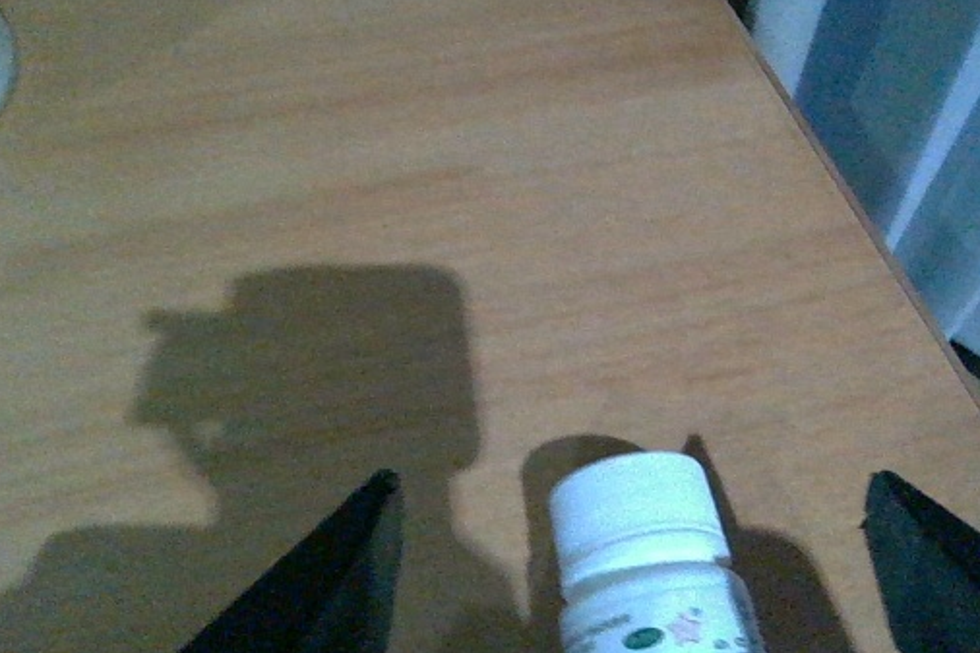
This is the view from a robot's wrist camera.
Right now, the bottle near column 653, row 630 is 2.5 cm from the gripper tips.
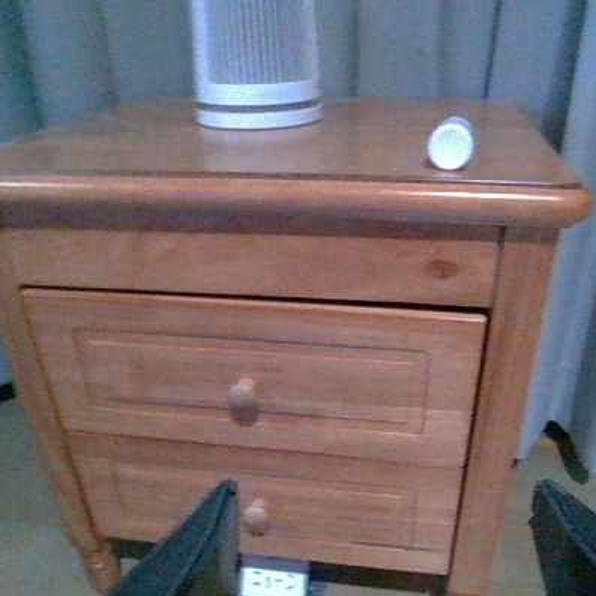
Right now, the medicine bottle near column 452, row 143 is 37.0 cm from the gripper tips.
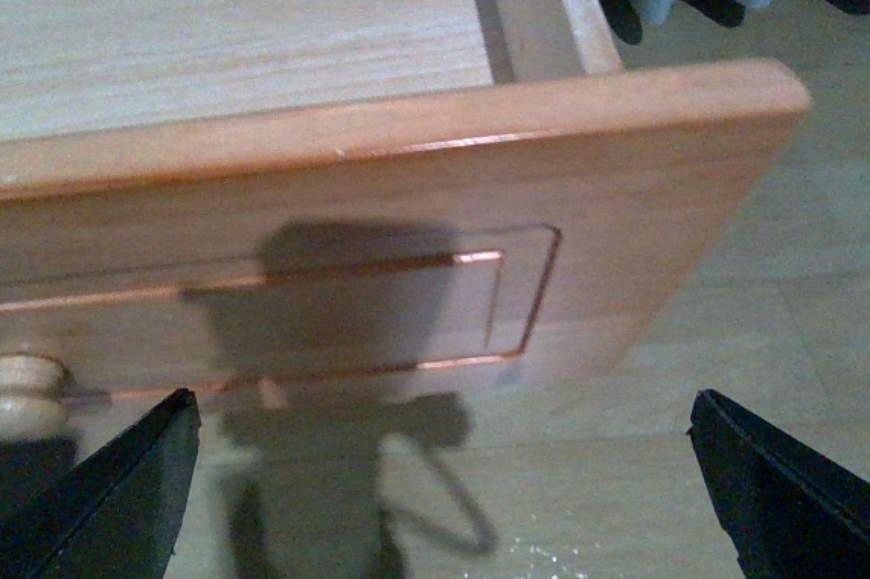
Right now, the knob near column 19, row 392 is 12.6 cm from the gripper tips.
